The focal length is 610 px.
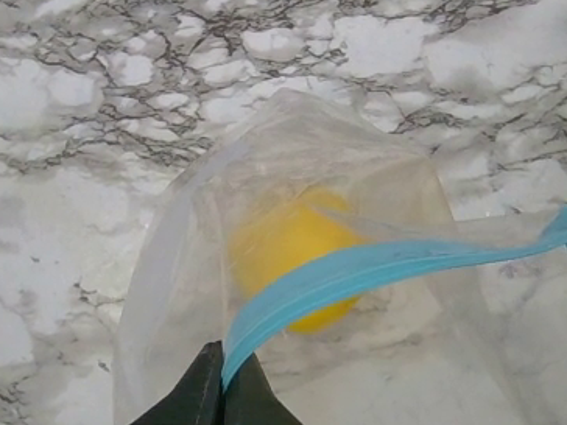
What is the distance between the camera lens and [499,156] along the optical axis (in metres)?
0.38

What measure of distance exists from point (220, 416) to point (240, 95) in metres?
0.32

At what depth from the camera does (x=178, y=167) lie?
39.5cm

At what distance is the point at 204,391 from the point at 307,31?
337mm

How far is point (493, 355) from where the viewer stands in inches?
14.21

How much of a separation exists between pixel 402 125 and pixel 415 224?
64 mm

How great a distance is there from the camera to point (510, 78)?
15.49 inches

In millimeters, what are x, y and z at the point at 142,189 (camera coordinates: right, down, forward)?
(-91, -15, 393)

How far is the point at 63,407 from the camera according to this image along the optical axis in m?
0.37

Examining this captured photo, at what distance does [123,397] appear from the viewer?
1.206 feet

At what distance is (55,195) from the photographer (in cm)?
39.6

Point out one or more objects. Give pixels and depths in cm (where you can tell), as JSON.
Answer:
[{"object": "zipper", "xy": [424, 249]}, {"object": "zip-top bag", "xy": [440, 382], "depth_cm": 35.9}]

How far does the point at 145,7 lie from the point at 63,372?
0.25 metres

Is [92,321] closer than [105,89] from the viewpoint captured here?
Yes

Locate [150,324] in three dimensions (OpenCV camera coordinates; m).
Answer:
(-0.083, 0.070, 0.374)

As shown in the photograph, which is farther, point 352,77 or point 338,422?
point 352,77

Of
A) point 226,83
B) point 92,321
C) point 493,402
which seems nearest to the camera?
point 493,402

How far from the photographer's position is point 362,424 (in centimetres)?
35.7
